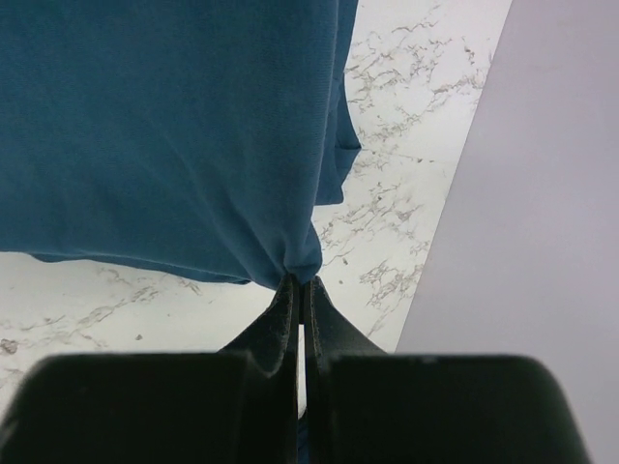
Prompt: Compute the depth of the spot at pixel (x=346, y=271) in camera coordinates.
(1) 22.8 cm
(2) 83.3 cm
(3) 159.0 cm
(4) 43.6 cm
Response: 4

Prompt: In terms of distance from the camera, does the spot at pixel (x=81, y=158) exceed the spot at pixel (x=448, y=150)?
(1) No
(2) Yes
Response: 1

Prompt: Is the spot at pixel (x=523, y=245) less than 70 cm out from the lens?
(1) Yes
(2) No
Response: 1

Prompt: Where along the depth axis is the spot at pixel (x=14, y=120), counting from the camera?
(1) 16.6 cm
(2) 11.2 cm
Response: 1

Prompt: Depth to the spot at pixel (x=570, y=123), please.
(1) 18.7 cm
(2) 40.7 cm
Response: 2

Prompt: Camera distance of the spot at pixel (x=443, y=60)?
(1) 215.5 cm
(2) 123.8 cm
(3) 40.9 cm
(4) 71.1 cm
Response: 3

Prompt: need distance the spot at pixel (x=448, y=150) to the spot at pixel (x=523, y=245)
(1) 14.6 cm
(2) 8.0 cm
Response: 1

